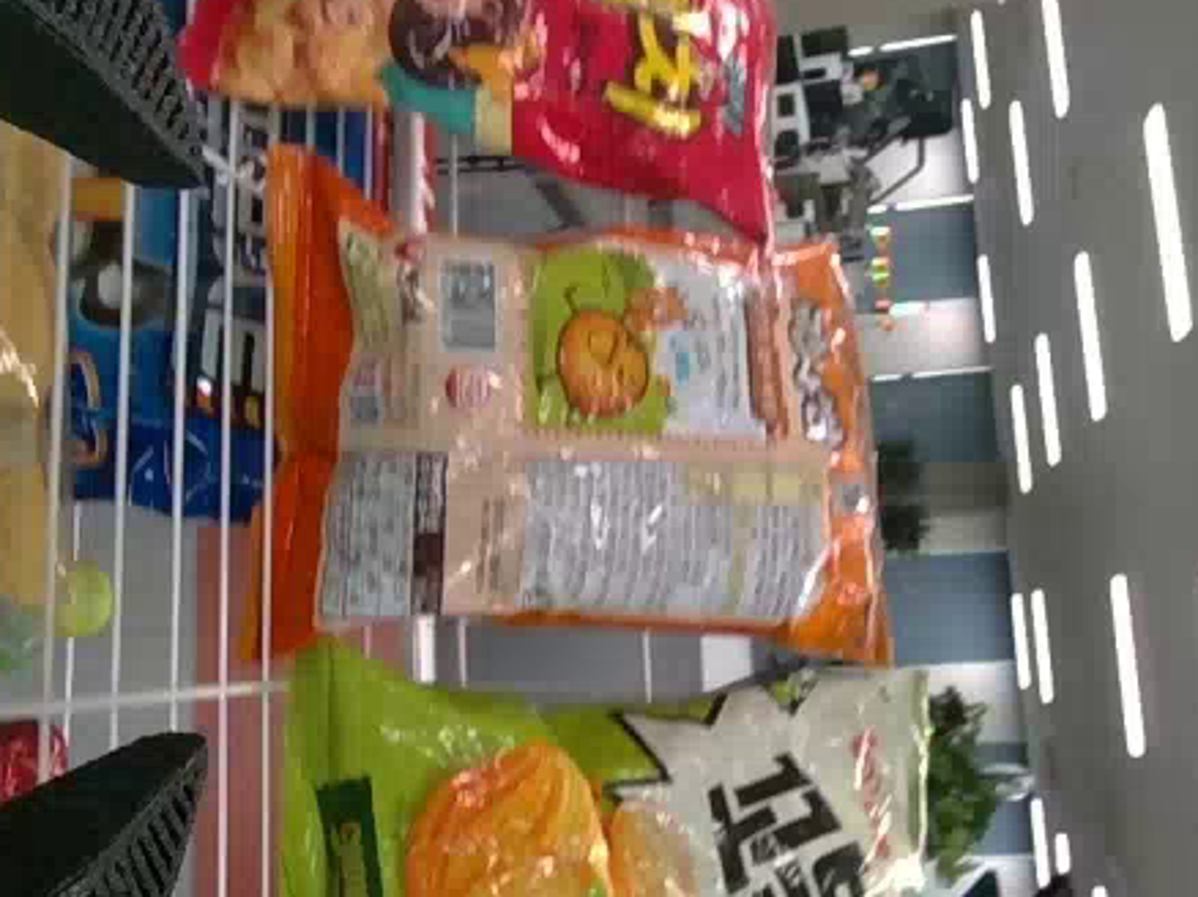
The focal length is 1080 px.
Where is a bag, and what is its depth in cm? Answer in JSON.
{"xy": [608, 427], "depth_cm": 36.0}
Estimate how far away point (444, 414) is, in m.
0.34
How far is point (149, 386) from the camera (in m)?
0.41
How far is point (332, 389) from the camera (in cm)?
35.6
